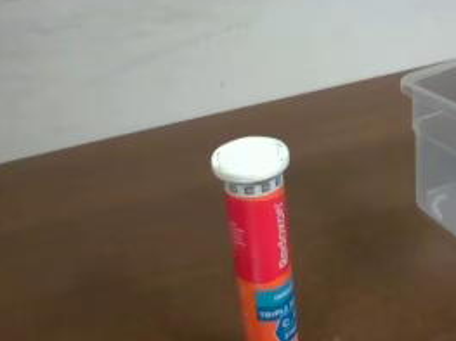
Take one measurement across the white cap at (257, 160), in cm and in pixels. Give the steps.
Actual size ≈ 3.3 cm
Opposite edges: (212, 160), (288, 160)
Size in pixels = 288 − 212 = 76 px
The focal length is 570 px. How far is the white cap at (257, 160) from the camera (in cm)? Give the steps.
Distance from the camera = focal length × actual size ÷ size in pixels = 570 × 3.3 ÷ 76 = 24.8 cm
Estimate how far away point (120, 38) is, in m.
0.588
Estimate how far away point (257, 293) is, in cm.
26.7
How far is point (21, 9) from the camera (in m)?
0.557
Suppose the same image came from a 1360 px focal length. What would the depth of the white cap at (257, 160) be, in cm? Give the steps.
Distance from the camera = focal length × actual size ÷ size in pixels = 1360 × 3.3 ÷ 76 = 59.1 cm
